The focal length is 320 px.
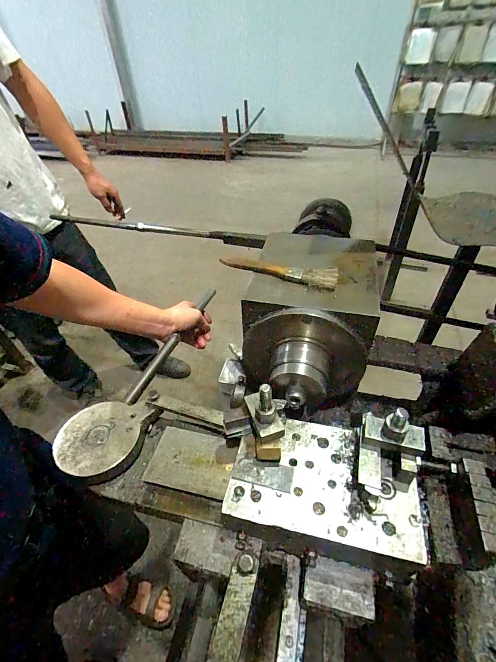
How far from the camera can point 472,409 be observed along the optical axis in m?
0.427

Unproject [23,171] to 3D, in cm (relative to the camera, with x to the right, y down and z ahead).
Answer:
(-61.4, -43.6, 88.0)

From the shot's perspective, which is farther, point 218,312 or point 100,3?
point 218,312

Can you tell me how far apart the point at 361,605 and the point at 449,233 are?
469 mm

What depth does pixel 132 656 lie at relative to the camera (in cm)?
86.0

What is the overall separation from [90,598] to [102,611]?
5.1 cm

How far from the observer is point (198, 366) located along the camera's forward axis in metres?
1.659

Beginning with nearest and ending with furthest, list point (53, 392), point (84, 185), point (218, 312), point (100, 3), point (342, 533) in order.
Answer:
point (342, 533), point (100, 3), point (84, 185), point (53, 392), point (218, 312)

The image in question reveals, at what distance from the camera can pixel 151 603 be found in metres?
0.940

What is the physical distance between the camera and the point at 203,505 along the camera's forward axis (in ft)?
1.157

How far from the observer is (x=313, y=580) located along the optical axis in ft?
0.993

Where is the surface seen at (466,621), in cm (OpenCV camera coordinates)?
(20.7, 27.6, 30.6)

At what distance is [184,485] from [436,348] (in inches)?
17.47

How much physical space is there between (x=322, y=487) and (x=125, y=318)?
35.4 cm

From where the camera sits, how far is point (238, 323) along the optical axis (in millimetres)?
1995

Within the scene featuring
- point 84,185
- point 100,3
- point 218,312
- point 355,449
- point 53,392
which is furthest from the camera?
point 218,312

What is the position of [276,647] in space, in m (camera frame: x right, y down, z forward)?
(0.026, 0.288, 0.293)

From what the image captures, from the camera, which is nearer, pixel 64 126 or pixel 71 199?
pixel 64 126

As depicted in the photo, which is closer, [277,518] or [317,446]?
[277,518]

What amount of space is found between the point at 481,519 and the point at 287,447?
175mm

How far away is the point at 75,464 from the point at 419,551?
355mm

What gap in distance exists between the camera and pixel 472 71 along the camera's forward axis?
34.6 centimetres

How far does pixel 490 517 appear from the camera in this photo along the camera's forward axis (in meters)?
0.272
